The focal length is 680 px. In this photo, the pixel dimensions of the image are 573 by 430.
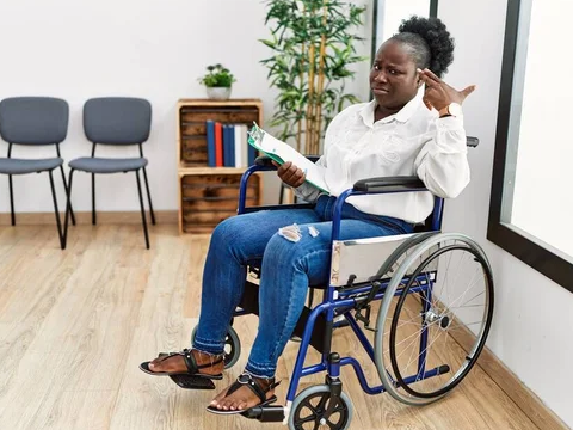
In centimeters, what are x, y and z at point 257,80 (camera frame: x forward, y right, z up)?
(403, -17, 80)

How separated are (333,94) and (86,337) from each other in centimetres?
187

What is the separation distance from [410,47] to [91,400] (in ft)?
4.69

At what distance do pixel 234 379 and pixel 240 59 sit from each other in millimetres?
2290

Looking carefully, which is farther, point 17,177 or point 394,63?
point 17,177

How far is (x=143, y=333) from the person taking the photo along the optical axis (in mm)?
2565

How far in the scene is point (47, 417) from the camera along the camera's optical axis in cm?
198

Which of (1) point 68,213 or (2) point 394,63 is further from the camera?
(1) point 68,213

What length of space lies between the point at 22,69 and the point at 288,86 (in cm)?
157

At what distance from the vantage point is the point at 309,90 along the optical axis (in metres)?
3.57

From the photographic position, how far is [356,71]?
13.2 ft

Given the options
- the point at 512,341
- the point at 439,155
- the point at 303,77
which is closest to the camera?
the point at 439,155

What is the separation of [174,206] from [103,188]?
17.5 inches

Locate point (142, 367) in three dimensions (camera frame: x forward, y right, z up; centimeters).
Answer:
(205, -43, -46)

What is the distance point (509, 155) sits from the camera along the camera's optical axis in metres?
2.12

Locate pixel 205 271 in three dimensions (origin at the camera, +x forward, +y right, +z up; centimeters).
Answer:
(204, -24, -17)

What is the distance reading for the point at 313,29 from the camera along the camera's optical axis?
341 centimetres

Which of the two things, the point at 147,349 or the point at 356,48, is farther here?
the point at 356,48

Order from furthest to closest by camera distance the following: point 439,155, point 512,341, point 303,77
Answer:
point 303,77 > point 512,341 > point 439,155

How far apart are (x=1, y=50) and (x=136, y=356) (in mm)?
2323

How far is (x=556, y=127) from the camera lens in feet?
6.29

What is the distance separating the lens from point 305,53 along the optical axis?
11.7 ft

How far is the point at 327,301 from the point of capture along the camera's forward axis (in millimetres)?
1801
